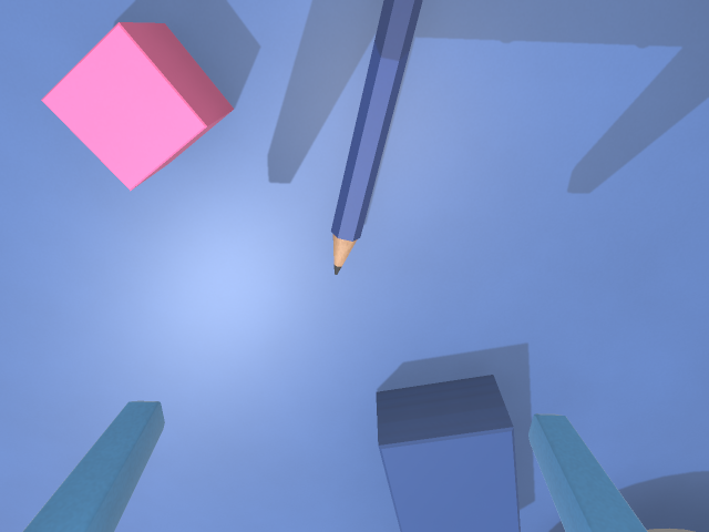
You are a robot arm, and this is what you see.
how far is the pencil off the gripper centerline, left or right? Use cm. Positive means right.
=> +0.7
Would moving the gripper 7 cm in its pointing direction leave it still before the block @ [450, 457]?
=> No
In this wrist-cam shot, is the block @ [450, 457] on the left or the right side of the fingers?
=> right
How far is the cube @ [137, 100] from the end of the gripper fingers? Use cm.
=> 9.1
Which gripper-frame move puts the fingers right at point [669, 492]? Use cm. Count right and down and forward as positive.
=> +14.9, +11.2, +6.7
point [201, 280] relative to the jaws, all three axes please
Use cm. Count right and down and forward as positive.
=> -5.5, +0.0, +6.6
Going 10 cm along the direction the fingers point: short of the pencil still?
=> No
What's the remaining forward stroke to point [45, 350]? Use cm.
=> 6.7
